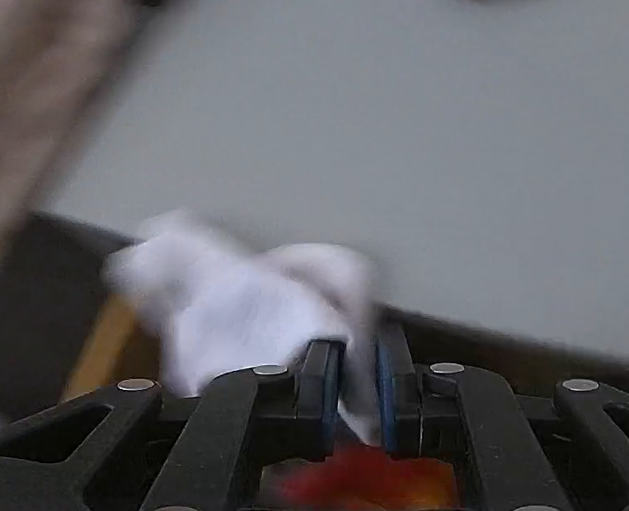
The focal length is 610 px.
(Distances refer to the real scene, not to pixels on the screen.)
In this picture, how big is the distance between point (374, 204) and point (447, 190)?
30 millimetres

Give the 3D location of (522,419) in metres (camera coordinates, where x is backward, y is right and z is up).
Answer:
(-0.081, 0.028, -0.023)

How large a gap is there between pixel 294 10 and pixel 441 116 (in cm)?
14.4

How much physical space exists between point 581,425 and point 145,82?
0.382 m

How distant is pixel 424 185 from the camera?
0.234 m

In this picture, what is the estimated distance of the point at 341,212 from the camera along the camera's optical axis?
0.251 m

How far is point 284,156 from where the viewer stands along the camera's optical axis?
28.6 cm

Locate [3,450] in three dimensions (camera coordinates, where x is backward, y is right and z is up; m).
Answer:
(-0.074, -0.042, -0.027)

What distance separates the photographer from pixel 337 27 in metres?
0.311

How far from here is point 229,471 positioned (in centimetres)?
7.1

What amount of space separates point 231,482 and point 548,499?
0.118ft

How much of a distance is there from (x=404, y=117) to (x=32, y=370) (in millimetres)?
285

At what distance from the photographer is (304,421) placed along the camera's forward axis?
0.306ft

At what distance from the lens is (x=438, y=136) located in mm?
242

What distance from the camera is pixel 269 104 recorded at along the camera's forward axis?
0.311m

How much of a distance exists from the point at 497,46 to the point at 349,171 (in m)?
0.083

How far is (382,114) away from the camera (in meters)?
0.264

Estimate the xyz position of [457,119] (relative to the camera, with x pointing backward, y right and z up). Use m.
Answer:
(-0.240, 0.057, 0.054)
